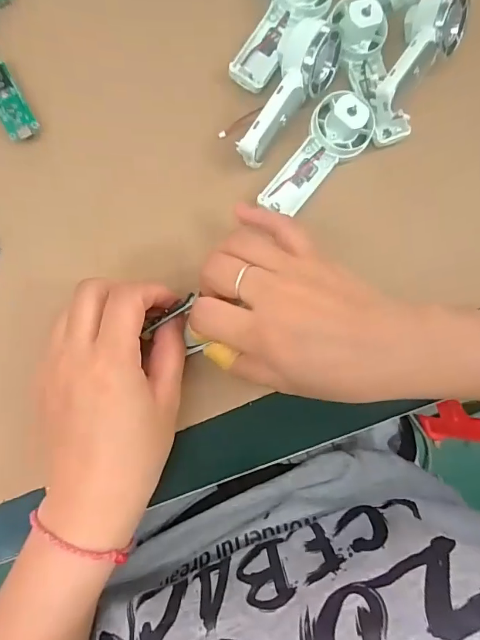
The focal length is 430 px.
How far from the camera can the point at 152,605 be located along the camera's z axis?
0.220 m

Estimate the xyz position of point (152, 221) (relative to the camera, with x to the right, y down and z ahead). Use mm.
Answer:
(-54, -62, 266)

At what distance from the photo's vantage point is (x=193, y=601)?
0.708 feet

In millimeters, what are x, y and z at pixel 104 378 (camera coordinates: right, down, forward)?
(-62, 27, 196)

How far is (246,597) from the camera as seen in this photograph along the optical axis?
0.213 m

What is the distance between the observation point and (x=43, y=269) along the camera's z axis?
252mm

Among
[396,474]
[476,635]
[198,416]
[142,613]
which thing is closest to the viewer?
[476,635]

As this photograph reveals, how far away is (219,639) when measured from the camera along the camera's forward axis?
0.633 ft

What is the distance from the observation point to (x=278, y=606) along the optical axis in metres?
0.205

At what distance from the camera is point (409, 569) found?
0.632ft

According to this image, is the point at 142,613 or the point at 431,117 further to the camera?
the point at 431,117

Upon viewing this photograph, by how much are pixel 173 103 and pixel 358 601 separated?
29.2 centimetres

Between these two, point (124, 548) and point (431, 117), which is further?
point (431, 117)

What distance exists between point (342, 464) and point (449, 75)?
11.31 inches

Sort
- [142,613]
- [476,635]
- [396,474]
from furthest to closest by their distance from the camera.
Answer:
[396,474] > [142,613] > [476,635]

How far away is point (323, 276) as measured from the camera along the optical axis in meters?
0.218

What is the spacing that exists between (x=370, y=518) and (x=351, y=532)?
0.048ft

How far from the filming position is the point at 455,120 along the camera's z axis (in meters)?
0.296

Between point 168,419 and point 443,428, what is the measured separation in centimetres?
96.2

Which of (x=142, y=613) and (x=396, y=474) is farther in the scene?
(x=396, y=474)

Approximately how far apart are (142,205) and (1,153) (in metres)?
0.086

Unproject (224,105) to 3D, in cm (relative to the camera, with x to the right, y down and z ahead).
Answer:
(-1.0, -13.7, 27.4)

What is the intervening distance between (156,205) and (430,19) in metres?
0.205
